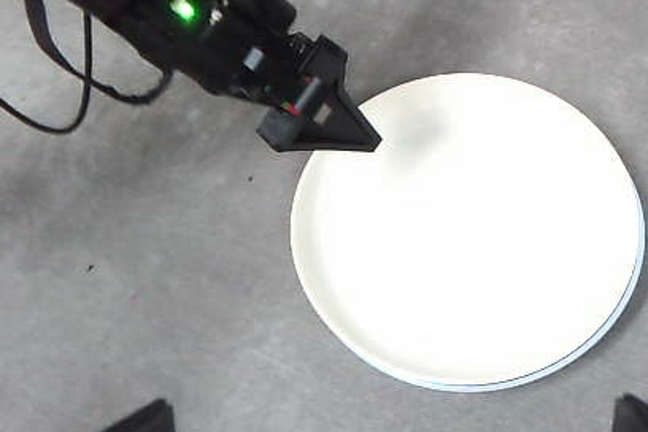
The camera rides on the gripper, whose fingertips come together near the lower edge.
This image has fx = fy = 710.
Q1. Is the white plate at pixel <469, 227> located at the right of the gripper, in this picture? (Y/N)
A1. Y

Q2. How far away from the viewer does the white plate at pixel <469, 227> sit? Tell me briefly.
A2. Roughly 44.7 cm from the viewpoint.

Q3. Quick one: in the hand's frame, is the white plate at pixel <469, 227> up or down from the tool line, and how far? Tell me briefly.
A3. The gripper should go 7.8 cm down.

